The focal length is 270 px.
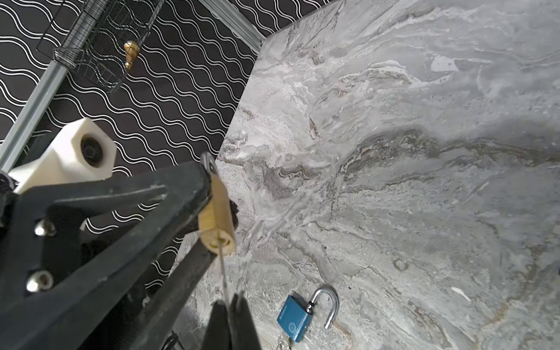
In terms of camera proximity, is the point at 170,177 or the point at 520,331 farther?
the point at 520,331

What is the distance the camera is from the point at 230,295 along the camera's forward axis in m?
0.448

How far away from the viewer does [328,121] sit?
0.460 metres

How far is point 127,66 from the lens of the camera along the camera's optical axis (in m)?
0.441

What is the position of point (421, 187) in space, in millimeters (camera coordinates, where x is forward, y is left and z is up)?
(327, -148, -11)

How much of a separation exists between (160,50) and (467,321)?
70.2cm

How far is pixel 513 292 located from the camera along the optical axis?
0.254 meters

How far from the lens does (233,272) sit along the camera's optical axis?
1.530 feet

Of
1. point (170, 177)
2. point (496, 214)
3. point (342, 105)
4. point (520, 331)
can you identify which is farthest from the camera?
point (342, 105)

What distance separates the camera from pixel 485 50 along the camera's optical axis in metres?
0.344

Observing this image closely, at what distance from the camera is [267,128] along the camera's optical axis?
569mm

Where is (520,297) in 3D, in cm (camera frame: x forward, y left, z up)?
(25.0, -17.9, -8.6)

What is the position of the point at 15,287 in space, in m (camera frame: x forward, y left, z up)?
(0.074, 0.084, -0.034)

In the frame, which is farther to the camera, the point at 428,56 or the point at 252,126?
the point at 252,126

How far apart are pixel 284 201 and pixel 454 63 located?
0.275 meters

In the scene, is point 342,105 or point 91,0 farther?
point 91,0

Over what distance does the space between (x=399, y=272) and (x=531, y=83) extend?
8.29 inches

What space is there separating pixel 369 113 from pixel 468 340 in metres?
0.259

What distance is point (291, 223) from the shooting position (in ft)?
1.396

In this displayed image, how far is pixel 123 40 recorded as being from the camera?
550 mm

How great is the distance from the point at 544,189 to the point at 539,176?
11 millimetres

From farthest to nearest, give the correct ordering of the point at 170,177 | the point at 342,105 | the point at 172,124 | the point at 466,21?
the point at 172,124, the point at 342,105, the point at 466,21, the point at 170,177

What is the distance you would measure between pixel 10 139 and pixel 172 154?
32.6cm
